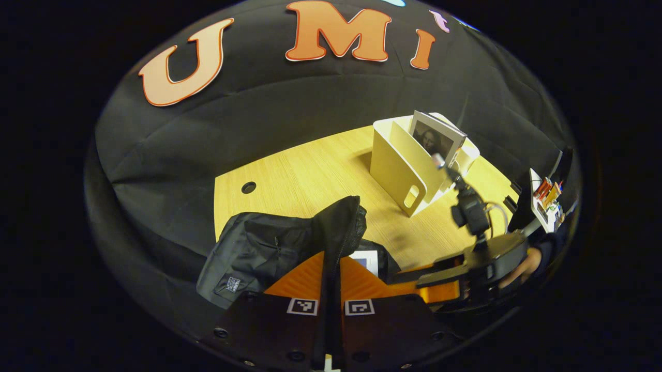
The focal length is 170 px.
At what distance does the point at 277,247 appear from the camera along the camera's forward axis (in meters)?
0.329

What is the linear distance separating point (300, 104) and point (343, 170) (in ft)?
1.000

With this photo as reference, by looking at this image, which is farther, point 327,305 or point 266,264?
point 266,264

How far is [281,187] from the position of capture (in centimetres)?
52.6

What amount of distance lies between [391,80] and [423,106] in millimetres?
328

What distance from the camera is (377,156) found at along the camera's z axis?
0.460m

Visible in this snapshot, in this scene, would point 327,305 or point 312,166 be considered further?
point 312,166

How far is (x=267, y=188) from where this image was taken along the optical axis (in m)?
0.527

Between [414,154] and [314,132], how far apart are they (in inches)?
15.74

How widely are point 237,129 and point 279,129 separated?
153 millimetres

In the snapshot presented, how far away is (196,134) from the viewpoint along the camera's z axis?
15.26 inches

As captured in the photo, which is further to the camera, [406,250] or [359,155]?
[359,155]

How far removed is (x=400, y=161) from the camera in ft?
1.195

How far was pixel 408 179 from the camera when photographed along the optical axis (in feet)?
1.199

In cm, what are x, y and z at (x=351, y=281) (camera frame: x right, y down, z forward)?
(1.5, 6.8, 9.1)

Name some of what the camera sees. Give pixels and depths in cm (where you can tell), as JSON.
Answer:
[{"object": "portrait cover", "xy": [437, 138], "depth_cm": 35.7}, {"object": "cream bookshelf", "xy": [409, 165]}]

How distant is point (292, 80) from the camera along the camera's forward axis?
1.298 ft

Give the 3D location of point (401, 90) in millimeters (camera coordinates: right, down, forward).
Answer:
(321, -496, 563)
